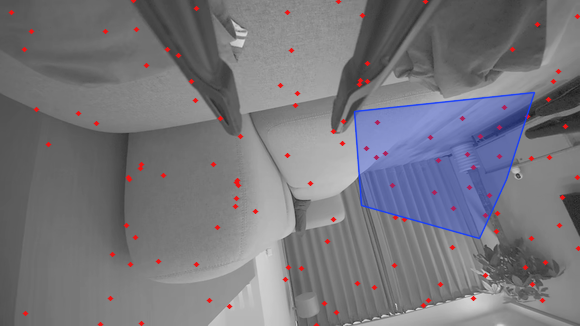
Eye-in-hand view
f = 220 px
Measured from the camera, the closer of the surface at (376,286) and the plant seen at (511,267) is the plant seen at (511,267).
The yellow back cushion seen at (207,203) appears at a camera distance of 0.5m.
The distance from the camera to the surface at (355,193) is 3.7m.
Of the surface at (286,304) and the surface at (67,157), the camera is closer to the surface at (67,157).
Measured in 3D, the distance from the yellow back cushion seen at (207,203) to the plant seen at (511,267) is 3.6m.
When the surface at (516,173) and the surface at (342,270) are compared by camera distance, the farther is the surface at (342,270).
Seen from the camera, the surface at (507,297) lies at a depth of 2.5m.
